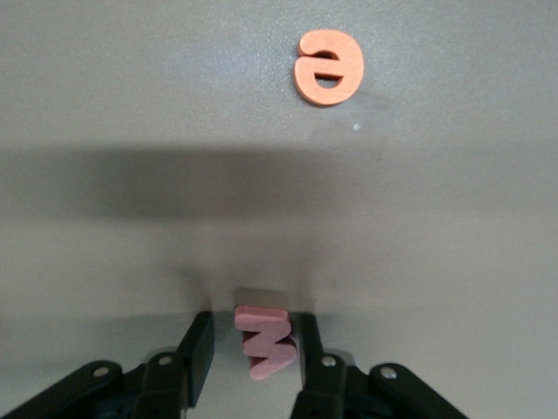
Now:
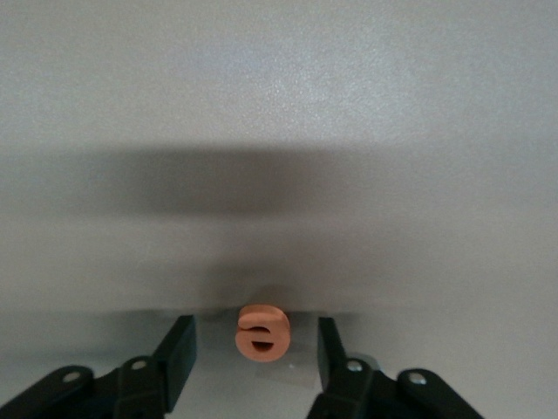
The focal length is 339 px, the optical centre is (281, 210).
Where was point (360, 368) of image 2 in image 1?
on the gripper
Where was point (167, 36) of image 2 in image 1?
out of view
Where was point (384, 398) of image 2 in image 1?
on the gripper
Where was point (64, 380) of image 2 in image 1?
on the gripper
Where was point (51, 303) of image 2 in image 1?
[48, 27]
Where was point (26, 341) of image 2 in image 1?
[16, 86]
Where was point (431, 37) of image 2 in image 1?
out of view
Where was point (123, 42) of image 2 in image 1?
out of view
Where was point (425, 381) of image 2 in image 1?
on the gripper
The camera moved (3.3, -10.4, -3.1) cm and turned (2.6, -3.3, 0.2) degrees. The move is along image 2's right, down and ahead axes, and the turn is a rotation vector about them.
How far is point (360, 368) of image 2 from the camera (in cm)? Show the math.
In image 1: it moves with the camera, so can't triangulate
Depth by eye ≈ 11.1 cm
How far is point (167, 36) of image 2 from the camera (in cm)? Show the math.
In image 1: out of view, so can't triangulate
Depth by eye ≈ 13.4 cm
